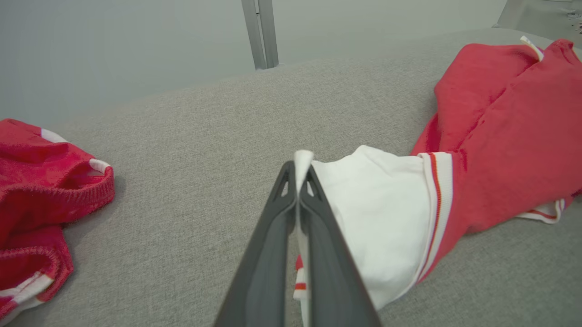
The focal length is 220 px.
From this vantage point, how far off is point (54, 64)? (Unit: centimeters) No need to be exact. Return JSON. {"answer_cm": 51}
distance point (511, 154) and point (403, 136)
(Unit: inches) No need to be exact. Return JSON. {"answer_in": 3}
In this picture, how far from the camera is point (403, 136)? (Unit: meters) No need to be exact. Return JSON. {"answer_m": 0.23}
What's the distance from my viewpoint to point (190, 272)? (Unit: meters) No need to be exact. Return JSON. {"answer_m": 0.16}
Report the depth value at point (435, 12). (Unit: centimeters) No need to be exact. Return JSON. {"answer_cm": 75}
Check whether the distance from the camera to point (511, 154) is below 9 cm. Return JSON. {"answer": false}
